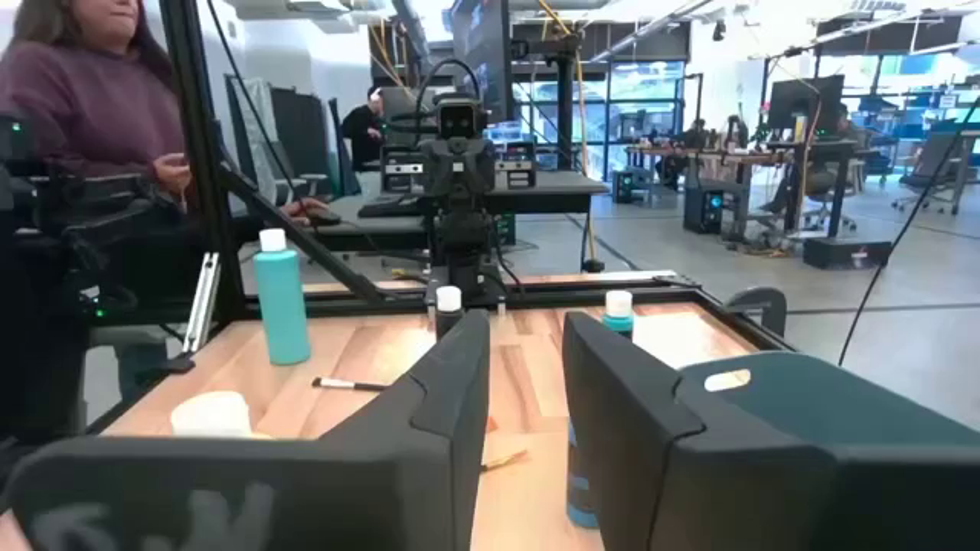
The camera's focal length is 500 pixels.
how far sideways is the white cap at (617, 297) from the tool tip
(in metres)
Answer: For the white cap at (617, 297): 0.127 metres to the right.
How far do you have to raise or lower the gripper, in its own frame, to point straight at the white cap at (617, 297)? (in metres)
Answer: The up/down move of the end effector in its own frame that lines it up with the white cap at (617, 297) is 0.147 metres down.
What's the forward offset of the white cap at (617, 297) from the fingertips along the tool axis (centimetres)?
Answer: Approximately 38.5 centimetres.
